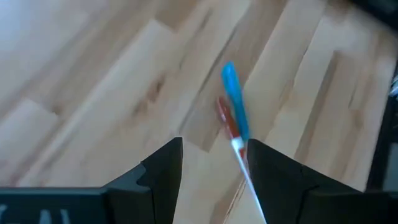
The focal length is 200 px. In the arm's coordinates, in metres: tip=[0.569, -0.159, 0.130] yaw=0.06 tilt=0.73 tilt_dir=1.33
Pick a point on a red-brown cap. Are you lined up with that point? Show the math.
Red-brown cap: pixel (231, 127)
Spot straight below the gripper: (185, 166)
Offset right in the image ≈ 0.046 m
Offset up in the image ≈ 0.040 m
Image right, in the arm's axes = (cos(yaw), sin(yaw)) = (cos(0.06), sin(0.06)) = (0.998, 0.060)
Image up, in the arm's axes = (-sin(yaw), cos(yaw)) = (-0.060, 0.998)
Move = offset right · image right + offset up · image up = 0.046 · (0.998, 0.060) + 0.040 · (-0.060, 0.998) = (0.044, 0.043) m
New position = tip + move = (0.569, -0.159) + (0.044, 0.043) = (0.613, -0.116) m
Distance to move = √(0.044² + 0.043²) = 0.062 m
Lined up (within 0.02 m)? 0.062 ≥ 0.02, so no
